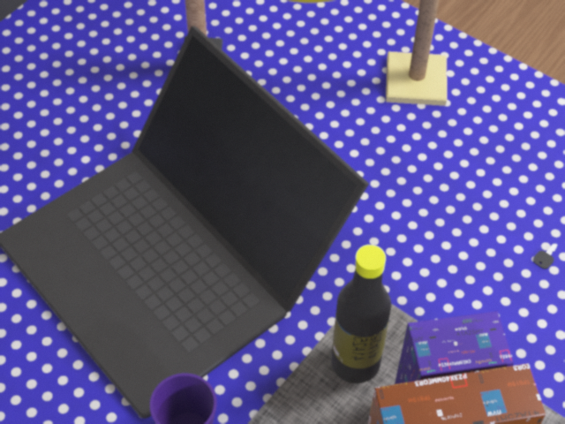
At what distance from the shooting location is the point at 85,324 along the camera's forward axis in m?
1.284

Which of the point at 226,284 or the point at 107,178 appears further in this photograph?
the point at 107,178

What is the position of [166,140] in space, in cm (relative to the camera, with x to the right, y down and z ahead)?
(-15.3, -9.4, 139.5)

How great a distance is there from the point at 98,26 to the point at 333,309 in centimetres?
59.6

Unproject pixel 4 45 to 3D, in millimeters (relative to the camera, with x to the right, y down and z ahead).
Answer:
(-412, -247, 1567)

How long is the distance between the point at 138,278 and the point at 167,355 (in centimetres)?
11.5

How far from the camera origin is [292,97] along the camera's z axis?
151.4 centimetres

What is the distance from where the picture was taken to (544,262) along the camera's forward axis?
1.353 m

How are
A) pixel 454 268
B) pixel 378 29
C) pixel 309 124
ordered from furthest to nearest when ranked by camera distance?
pixel 378 29, pixel 309 124, pixel 454 268

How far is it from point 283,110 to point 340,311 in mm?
266

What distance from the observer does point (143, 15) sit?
1.606 meters

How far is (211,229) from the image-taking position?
136.1 cm

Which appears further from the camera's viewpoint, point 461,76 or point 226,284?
point 461,76

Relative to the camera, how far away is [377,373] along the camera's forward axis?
4.138ft

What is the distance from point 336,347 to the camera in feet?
3.981

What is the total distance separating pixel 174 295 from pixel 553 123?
1.950 ft

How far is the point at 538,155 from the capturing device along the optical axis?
145.8 centimetres

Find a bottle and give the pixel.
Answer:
[361,320]
